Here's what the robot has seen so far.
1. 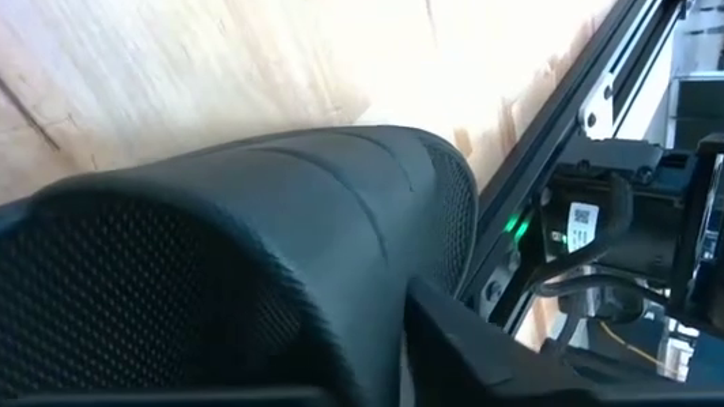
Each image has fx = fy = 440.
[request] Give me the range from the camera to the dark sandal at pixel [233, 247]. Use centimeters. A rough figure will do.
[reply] roughly 7 cm
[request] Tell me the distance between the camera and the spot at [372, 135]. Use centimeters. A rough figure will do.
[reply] roughly 13 cm
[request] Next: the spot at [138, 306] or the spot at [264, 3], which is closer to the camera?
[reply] the spot at [138, 306]
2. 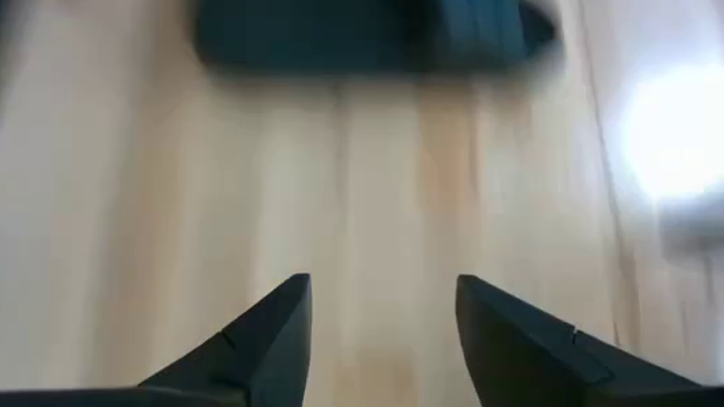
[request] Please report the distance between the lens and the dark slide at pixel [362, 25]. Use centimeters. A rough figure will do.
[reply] roughly 25 cm
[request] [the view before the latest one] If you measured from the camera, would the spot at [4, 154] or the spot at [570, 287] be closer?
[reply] the spot at [4, 154]
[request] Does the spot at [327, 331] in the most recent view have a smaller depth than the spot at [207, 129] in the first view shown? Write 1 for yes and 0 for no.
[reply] 0
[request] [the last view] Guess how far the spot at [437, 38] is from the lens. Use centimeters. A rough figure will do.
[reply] roughly 25 cm
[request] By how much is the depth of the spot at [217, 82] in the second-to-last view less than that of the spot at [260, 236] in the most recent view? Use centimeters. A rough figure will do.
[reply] 12 cm
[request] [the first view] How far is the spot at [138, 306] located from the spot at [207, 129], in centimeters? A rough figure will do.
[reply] roughly 5 cm
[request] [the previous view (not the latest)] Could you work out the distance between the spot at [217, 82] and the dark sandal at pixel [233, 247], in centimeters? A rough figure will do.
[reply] roughly 6 cm
